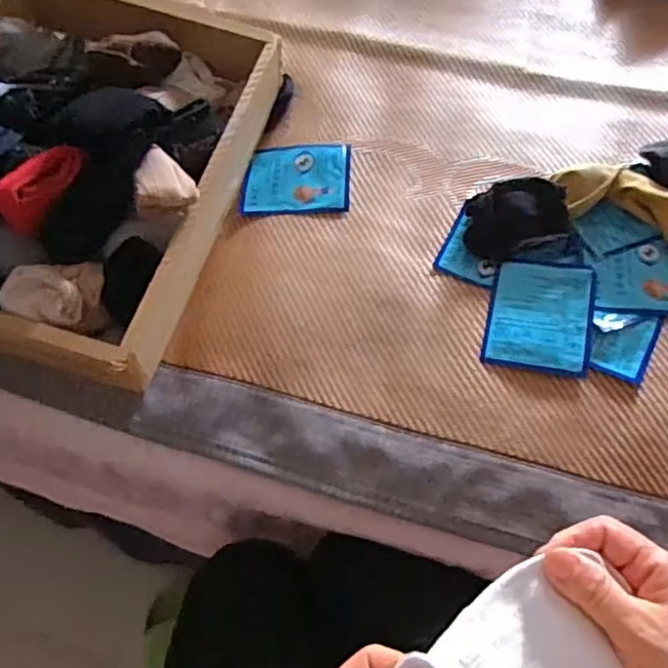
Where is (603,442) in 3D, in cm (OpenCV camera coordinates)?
(21.6, 8.7, 49.7)

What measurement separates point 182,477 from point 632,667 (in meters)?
0.384

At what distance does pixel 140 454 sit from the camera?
1.890 ft

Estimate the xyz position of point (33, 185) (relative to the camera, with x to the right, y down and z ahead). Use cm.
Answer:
(-24.0, -11.9, 51.8)

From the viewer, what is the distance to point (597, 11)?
741 millimetres

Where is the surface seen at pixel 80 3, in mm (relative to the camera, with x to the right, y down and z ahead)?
(-259, -338, 662)

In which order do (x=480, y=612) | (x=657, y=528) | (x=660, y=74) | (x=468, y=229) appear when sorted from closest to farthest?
1. (x=480, y=612)
2. (x=657, y=528)
3. (x=468, y=229)
4. (x=660, y=74)

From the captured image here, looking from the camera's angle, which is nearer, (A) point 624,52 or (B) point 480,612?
(B) point 480,612

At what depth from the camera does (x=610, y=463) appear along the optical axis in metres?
0.492

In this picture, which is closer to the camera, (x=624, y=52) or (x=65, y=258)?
(x=65, y=258)

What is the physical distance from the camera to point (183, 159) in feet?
1.883

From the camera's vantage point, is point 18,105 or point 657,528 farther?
point 18,105

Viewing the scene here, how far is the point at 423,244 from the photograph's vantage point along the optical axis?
600 mm

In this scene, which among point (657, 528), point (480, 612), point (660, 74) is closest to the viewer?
point (480, 612)

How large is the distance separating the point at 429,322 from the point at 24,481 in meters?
0.496

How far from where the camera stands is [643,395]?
1.656 feet

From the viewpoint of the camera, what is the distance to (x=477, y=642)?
1.016 ft

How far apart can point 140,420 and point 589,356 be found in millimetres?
386

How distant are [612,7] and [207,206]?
549mm

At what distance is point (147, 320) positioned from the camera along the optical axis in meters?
0.533

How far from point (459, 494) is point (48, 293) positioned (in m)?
0.363

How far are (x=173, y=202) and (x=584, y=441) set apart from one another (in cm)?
38.9

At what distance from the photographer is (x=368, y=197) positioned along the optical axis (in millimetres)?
631
